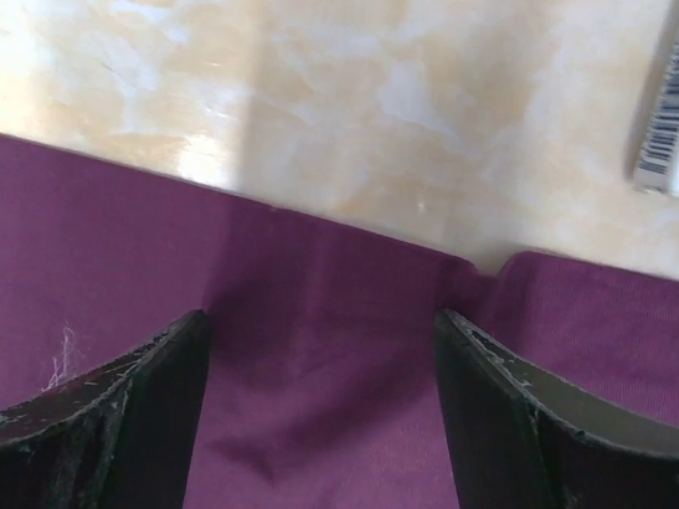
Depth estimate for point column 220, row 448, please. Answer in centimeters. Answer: 16.3 cm.
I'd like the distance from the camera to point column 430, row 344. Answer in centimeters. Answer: 15.0 cm.
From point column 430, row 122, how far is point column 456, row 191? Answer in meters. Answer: 0.019 m.
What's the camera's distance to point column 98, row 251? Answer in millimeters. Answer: 145 mm.
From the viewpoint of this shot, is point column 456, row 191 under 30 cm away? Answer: Yes.
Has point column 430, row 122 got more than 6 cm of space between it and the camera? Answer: Yes.
